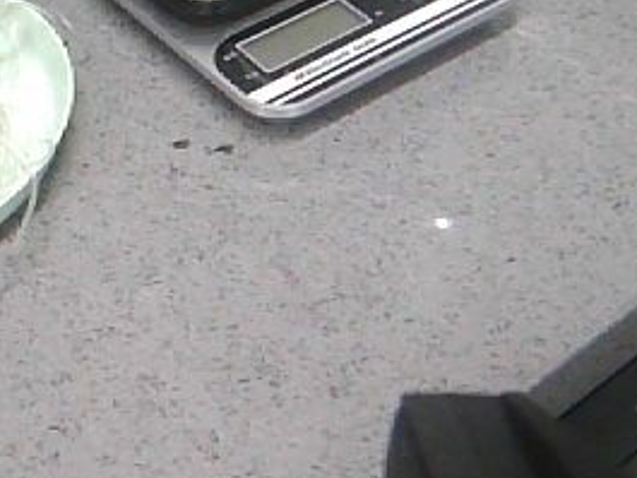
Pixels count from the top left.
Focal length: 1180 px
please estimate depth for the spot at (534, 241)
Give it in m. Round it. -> 0.43 m
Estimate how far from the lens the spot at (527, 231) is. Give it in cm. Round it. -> 43 cm
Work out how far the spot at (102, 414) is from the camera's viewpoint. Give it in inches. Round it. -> 15 in
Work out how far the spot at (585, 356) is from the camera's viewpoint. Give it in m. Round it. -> 0.40 m
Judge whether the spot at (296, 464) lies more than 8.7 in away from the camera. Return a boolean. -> true
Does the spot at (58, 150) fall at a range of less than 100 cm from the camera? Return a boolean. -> true
